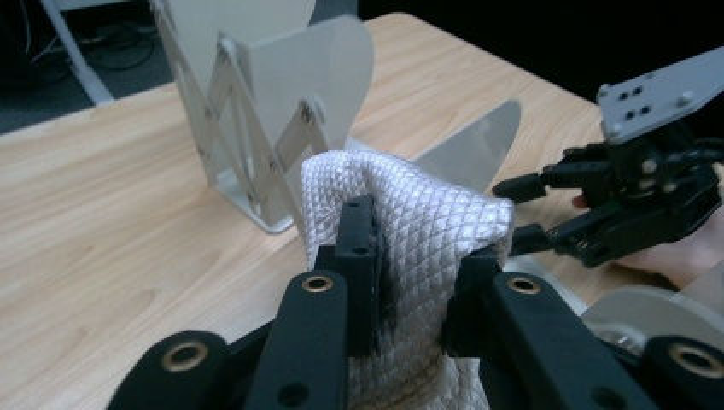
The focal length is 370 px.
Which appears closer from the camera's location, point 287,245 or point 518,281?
point 518,281

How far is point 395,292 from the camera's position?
8.7 cm

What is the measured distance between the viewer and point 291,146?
23.0cm

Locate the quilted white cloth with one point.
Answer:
[402,224]

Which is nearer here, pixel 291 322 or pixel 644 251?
pixel 291 322

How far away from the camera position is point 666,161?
0.204m

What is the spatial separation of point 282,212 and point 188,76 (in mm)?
117

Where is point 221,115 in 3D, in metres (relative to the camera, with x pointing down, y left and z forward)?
(-0.063, 0.098, 0.257)

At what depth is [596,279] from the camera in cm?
28.9

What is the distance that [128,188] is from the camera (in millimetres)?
309

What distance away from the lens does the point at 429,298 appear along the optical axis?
8.2 cm

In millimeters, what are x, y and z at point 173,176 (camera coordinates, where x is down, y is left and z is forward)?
(-25, 165, 322)

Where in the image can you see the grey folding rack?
[258, 120]

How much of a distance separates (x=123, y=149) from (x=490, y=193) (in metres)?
0.339

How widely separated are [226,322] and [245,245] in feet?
0.201

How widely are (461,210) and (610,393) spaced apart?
0.145 feet

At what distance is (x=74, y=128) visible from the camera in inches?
13.80

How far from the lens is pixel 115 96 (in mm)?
1389

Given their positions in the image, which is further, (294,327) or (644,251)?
(644,251)
